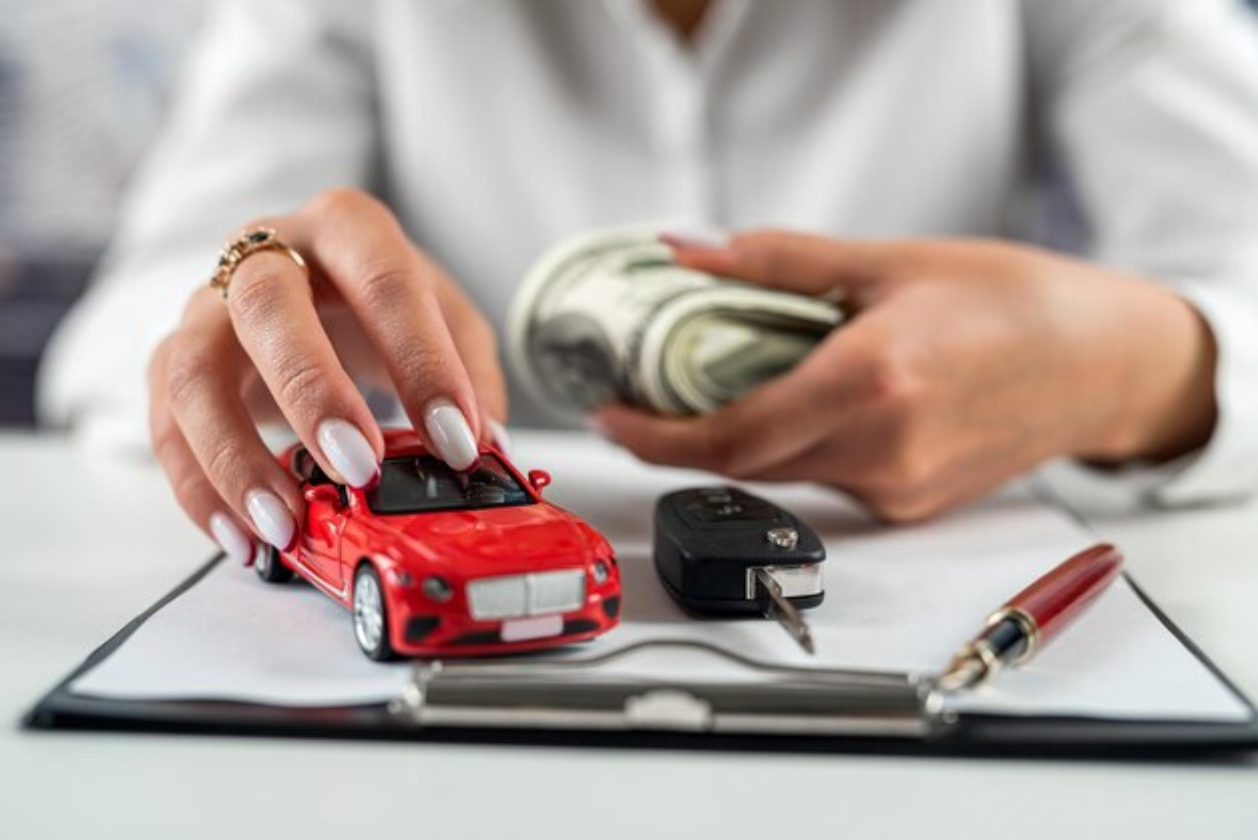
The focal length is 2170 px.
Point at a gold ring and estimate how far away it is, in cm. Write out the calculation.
Pixel: (246, 252)
Edge pixels: (210, 278), (284, 244)
Size in the image = sqrt((284 - 210)^2 + (278 - 244)^2) = 81 px
Actual size ≈ 1.8 cm
Distance from the camera = focal length * actual size / size in the image = 2170 * 1.8 / 81 = 48.2 cm
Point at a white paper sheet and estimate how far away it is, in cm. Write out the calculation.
Pixel: (853, 619)
Edge pixels: (73, 684), (1206, 668)
Size in the image = sqrt((1206 - 73)^2 + (684 - 668)^2) = 1133 px
Actual size ≈ 22.7 cm
Distance from the camera = focal length * actual size / size in the image = 2170 * 22.7 / 1133 = 43.5 cm
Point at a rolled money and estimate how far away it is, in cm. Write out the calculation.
Pixel: (652, 328)
Edge pixels: (511, 320), (832, 328)
Size in the image = sqrt((832 - 511)^2 + (328 - 320)^2) = 321 px
Actual size ≈ 8.0 cm
Distance from the camera = focal length * actual size / size in the image = 2170 * 8.0 / 321 = 54.1 cm
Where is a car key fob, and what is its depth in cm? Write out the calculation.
Pixel: (736, 553)
Edge pixels: (656, 529), (822, 581)
Size in the image = sqrt((822 - 656)^2 + (581 - 529)^2) = 174 px
Actual size ≈ 3.5 cm
Distance from the camera = focal length * actual size / size in the image = 2170 * 3.5 / 174 = 43.6 cm
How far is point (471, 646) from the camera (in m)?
0.398
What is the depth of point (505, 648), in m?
0.400
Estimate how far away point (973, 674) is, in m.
0.402
